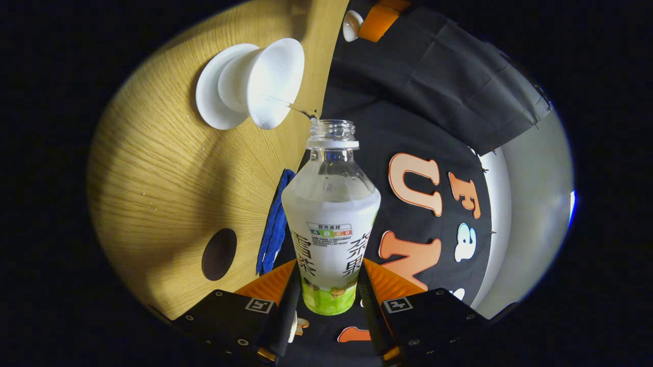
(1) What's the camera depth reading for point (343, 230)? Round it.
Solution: approx. 3 inches
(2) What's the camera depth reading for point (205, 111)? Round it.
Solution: approx. 3 inches
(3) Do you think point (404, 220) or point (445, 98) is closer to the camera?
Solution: point (404, 220)
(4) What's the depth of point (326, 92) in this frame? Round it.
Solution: approx. 28 inches
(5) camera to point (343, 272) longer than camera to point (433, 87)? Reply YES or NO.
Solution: NO
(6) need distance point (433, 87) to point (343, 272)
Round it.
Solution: approx. 44 inches
